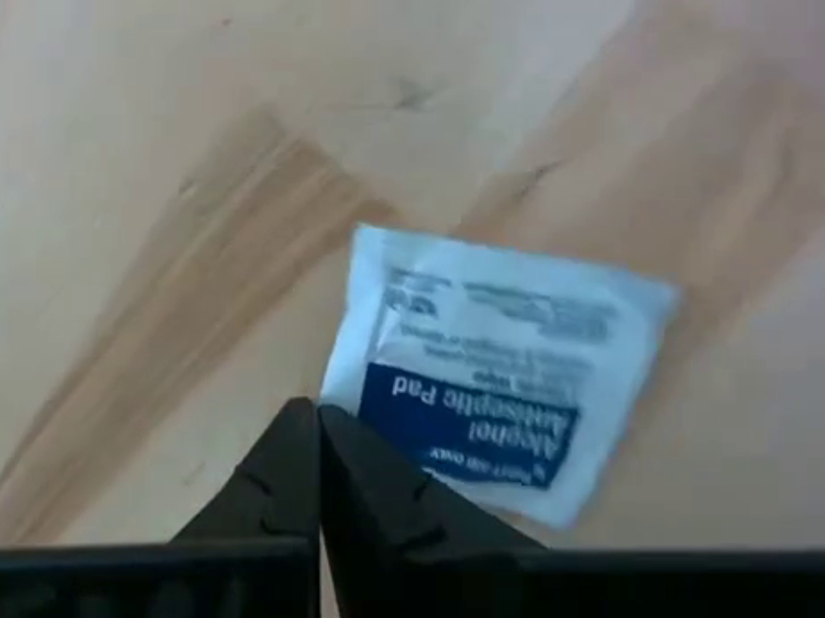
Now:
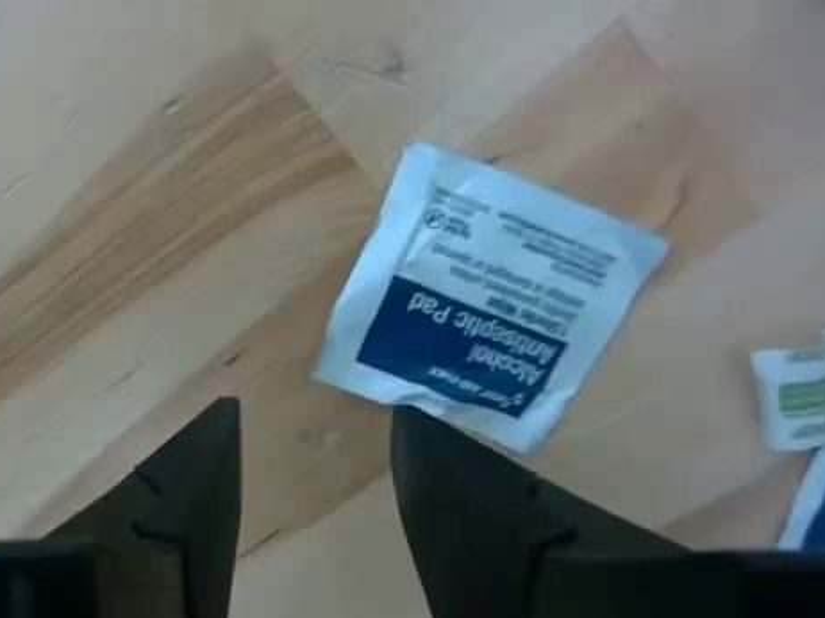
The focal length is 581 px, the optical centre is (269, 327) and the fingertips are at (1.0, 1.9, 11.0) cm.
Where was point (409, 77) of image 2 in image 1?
[430, 104]
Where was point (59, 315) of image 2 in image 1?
[115, 424]
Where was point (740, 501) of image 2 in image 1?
out of view
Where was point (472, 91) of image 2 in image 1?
[503, 104]
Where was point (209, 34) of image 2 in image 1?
[211, 111]
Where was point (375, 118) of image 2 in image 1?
[401, 156]
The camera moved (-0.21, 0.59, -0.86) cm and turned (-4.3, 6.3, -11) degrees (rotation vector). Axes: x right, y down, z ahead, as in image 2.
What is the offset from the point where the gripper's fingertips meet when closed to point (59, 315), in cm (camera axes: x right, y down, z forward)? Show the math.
Same point in image 1: (115, 424)
Lens distortion: small
Without the rotation = (115, 424) rotated by (4.3, -6.3, 11) degrees = (34, 344)
Parallax in y = 344 − 315 = 29 px
Pixels from centre = 344 − 327 = 17 px
Depth = (focal length × move down − pixels from centre × move ahead) ÷ parallax = (581 × 0.59 − 17 × (-0.86)) ÷ 29 = (342.79 − (-14.62)) ÷ 29 = 357.41 ÷ 29 = 12.3 cm
Right of the camera = (x − centre x) × depth ÷ focal length = (59 − 269) × 12.3 ÷ 581 = -4.4 cm
Down from the camera = (y − centre y) × depth ÷ focal length = (315 − 327) × 12.3 ÷ 581 = -0.3 cm
Offset = (right, down, depth) − fingertips = (-4.4, -0.3, 12.3) − (1.0, 1.9, 11.0) = (-5.4, -2.2, 1.3) cm
Is that point where the fingertips would close? no
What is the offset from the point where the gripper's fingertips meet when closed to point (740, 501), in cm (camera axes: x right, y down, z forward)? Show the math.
Same point in image 1: out of view, so can't triangulate
Estimated depth ≈ 11.7 cm
Right of the camera = (x − centre x) × depth ÷ focal length = (740 − 269) × 11.7 ÷ 581 = 9.5 cm
Down from the camera = (y − centre y) × depth ÷ focal length = (501 − 327) × 11.7 ÷ 581 = 3.5 cm
Offset = (right, down, depth) − fingertips = (9.5, 3.5, 11.7) − (1.0, 1.9, 11.0) = (8.5, 1.6, 0.7) cm
Is that point where the fingertips would close? no
